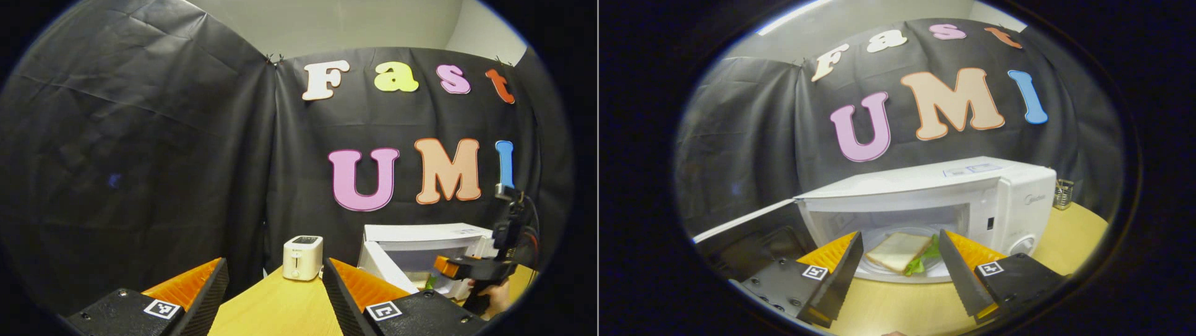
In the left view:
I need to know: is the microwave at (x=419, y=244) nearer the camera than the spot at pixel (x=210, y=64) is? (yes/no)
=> Yes
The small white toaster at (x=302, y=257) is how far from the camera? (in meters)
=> 0.62m
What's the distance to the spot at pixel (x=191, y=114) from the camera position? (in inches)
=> 21in
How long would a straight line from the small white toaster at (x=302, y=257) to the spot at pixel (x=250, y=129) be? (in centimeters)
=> 64cm
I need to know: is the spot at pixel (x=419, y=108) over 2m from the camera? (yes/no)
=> No
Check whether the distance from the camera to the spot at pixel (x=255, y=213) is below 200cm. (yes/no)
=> Yes
